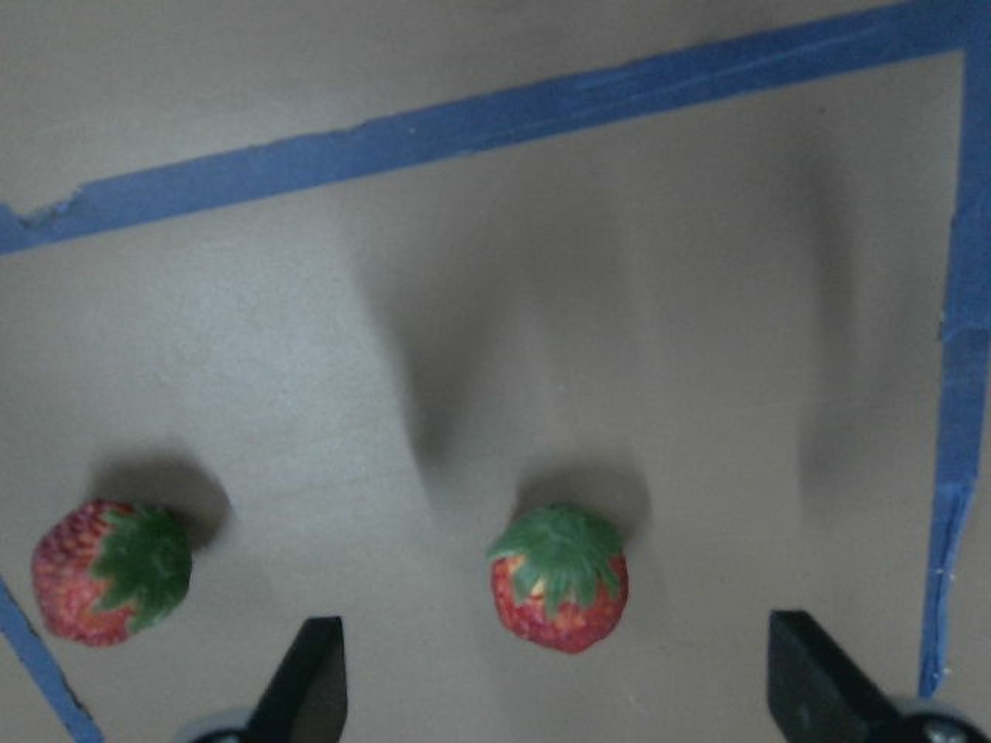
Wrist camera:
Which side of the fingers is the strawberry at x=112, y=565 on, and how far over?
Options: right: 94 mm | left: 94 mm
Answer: left: 94 mm
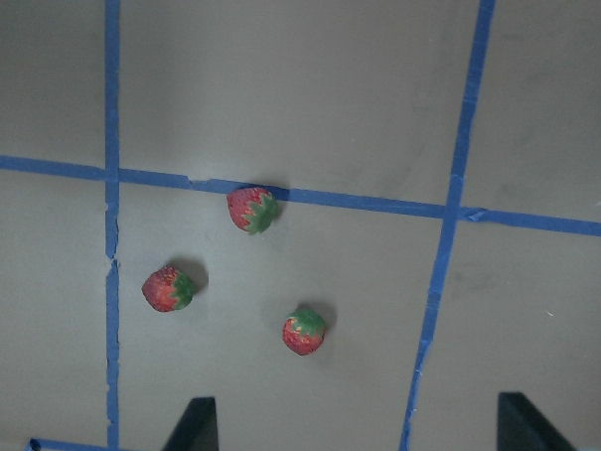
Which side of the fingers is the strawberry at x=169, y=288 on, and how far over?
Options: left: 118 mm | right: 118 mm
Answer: left: 118 mm
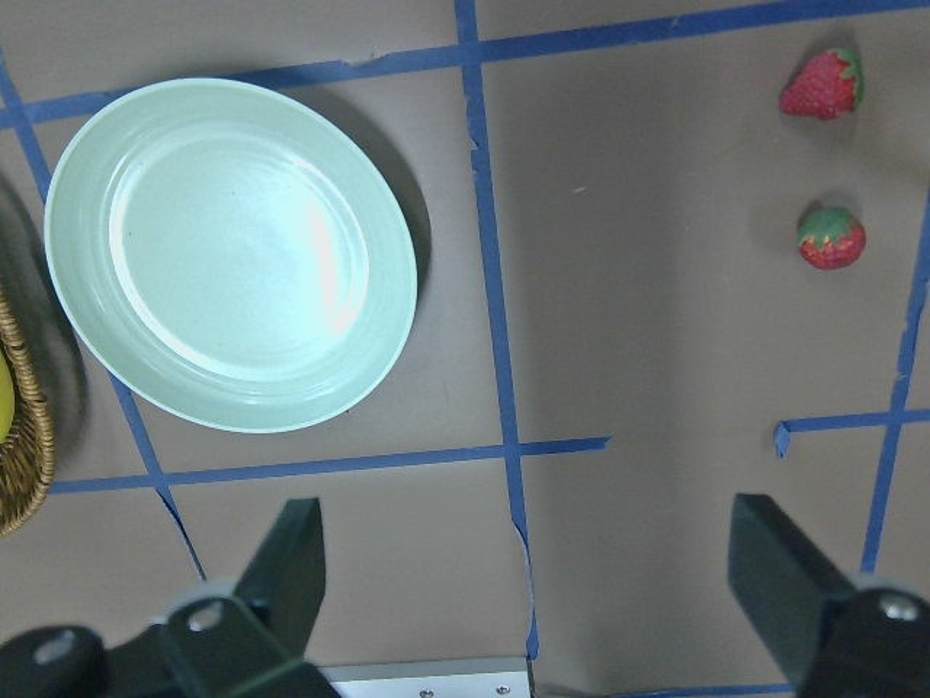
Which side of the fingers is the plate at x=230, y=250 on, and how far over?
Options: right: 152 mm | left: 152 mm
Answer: left: 152 mm
